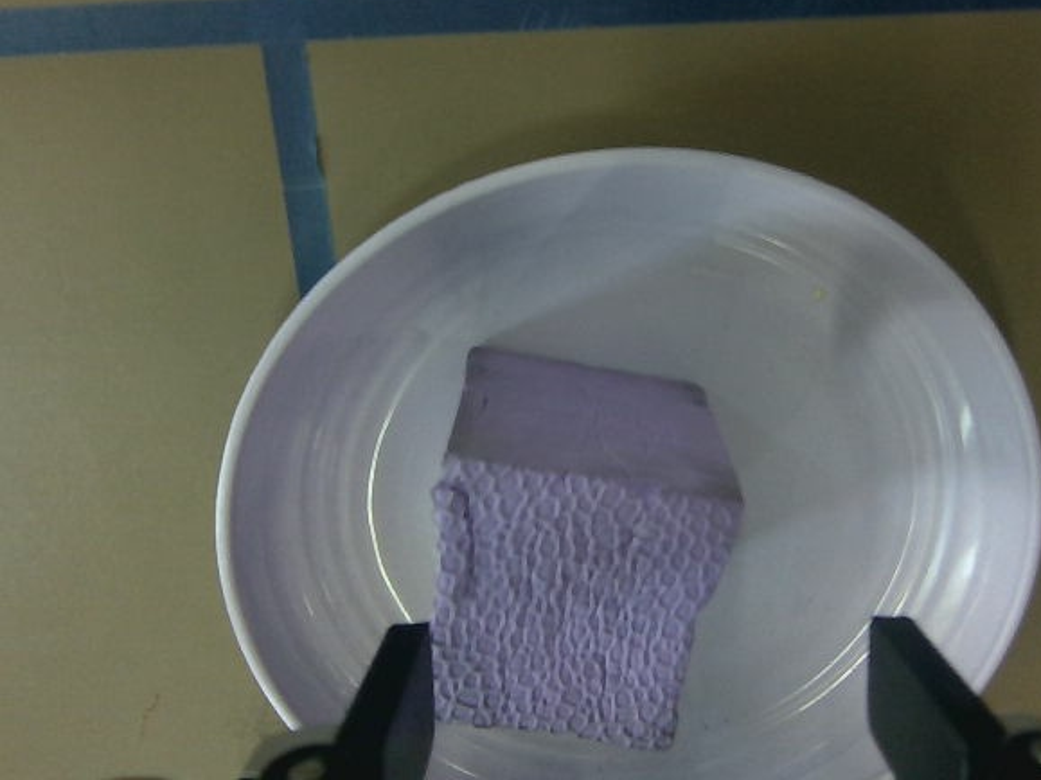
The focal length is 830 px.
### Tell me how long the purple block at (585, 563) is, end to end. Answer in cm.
Looks like 8.0 cm.

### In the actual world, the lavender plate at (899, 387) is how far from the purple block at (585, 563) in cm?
9.8 cm

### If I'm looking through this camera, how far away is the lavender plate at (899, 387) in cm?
Roughly 20.6 cm.

